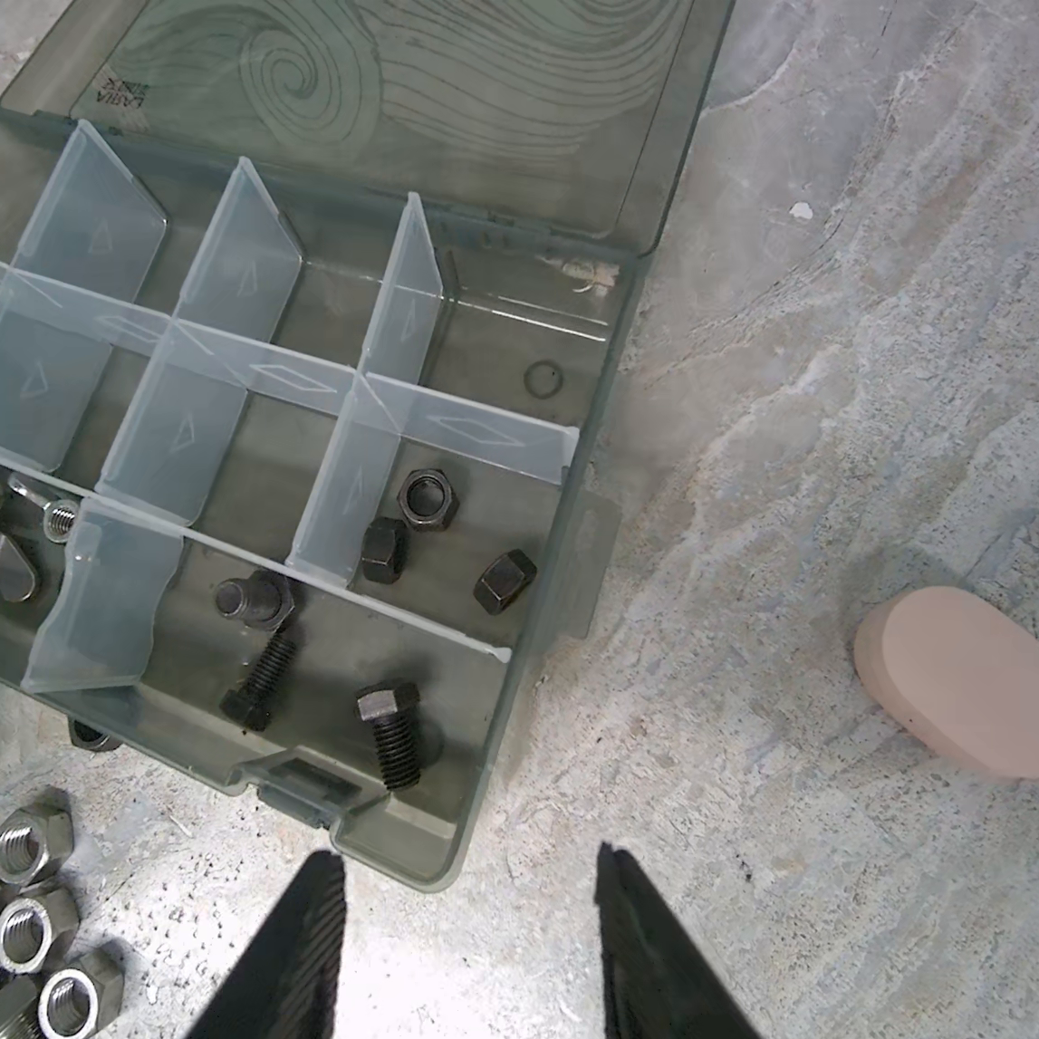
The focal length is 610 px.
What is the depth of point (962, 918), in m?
0.193
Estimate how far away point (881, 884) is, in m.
0.198
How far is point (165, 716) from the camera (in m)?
0.228
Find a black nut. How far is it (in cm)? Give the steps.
Location: (509, 572)
Edges: (480, 604), (527, 557)
Size in pixels = sqrt((527 - 480)^2 + (604 - 557)^2) = 66 px
True size: about 2.3 cm
Distance = focal length * true size / size in pixels = 610 * 2.3 / 66 = 21.3 cm
